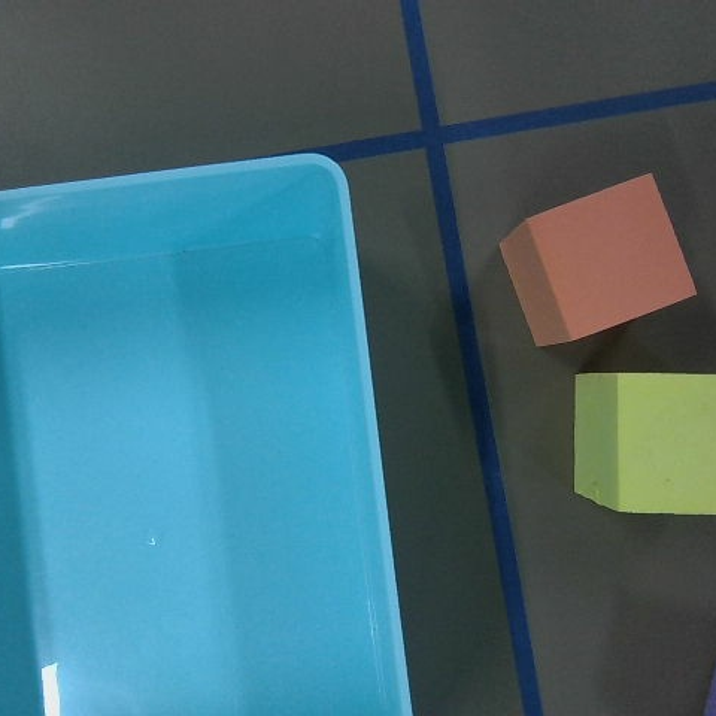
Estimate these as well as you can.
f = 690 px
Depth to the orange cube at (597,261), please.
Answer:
32.1cm
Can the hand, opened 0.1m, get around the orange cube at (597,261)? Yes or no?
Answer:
yes
